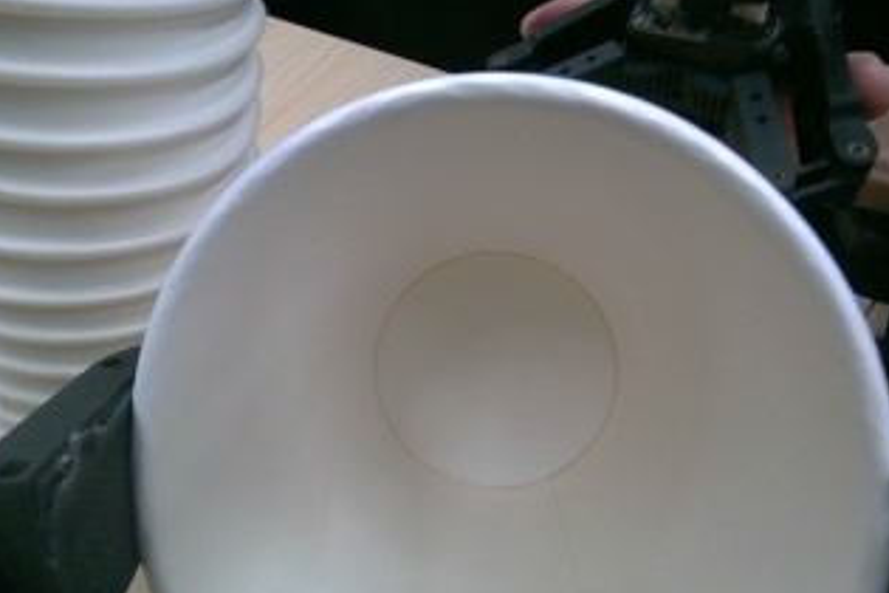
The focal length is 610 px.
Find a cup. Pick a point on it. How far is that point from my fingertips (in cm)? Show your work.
Where the fingertips would meet: pixel (442, 368), depth ≈ 11.4 cm
Cup: pixel (498, 371), depth ≈ 10.7 cm
Ahead = object depth - fingertip depth = 10.7 - 11.4 = -0.7 cm
Right of the fingertips ≈ 0.9 cm
Down from the fingertips ≈ 0.0 cm
Straight-line distance = √(ahead² + right² + down²) = √((-0.7)² + 0.9² + 0.0²) = 1.1 cm
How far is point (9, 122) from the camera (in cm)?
10.7
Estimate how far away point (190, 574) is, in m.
0.080
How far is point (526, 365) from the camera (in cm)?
10.6
